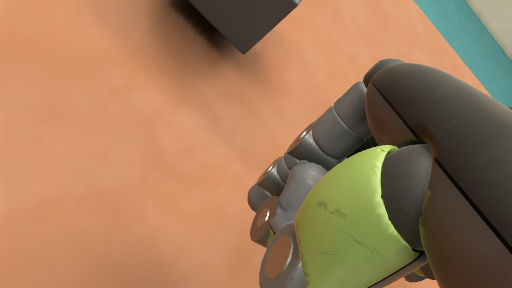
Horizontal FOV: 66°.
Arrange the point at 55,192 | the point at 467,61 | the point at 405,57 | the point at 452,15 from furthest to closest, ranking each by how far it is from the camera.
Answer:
the point at 452,15, the point at 467,61, the point at 405,57, the point at 55,192

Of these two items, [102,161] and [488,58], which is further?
[488,58]

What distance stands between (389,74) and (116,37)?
6.66 inches

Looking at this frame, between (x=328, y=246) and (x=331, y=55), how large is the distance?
0.297m

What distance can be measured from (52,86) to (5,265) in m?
0.086

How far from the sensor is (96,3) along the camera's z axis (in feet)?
0.755

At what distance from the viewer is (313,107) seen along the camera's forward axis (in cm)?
32.0

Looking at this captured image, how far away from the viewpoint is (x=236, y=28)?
0.810 feet

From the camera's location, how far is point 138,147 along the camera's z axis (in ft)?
0.695

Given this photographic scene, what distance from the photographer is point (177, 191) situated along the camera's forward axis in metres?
0.216

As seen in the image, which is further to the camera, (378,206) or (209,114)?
(209,114)

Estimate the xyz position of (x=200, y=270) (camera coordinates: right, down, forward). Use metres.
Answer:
(-0.029, 0.066, 0.207)

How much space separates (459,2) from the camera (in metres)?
3.863

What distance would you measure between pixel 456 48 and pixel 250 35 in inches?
140.03

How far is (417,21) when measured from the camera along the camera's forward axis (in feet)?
1.745

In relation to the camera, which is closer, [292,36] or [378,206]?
[378,206]

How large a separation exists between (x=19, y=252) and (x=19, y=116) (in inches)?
2.42

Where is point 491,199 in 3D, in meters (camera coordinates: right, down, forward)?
(0.039, 0.009, 0.066)

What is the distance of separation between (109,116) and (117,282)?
0.275ft

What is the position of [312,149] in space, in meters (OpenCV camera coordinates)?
(0.021, 0.002, 0.149)

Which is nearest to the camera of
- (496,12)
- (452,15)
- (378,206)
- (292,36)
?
(378,206)

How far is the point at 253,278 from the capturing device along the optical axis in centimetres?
22.5

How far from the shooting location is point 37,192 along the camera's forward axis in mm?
174
